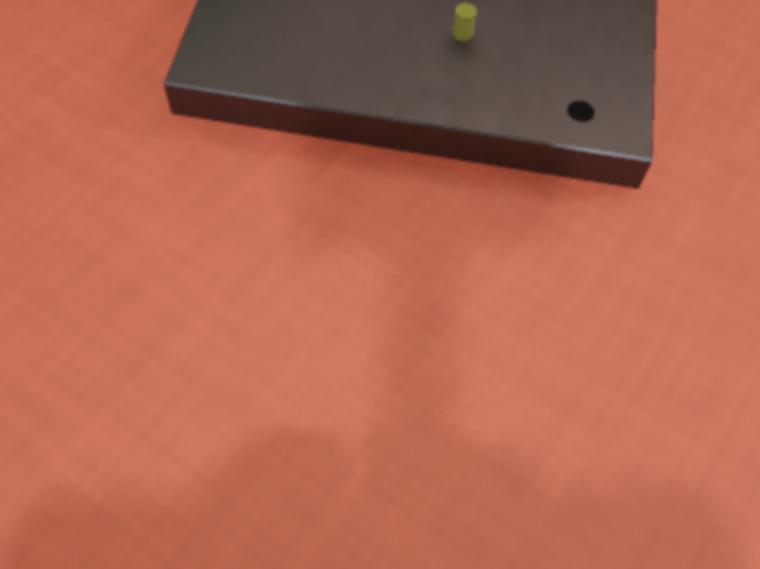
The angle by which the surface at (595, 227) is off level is 0 deg.
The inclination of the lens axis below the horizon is 60 deg.
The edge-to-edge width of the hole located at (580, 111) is 0.3 inches.
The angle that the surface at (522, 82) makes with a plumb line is 90 deg.
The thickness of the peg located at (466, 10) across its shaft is 0.2 inches.
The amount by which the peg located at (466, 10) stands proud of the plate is 0.3 inches.
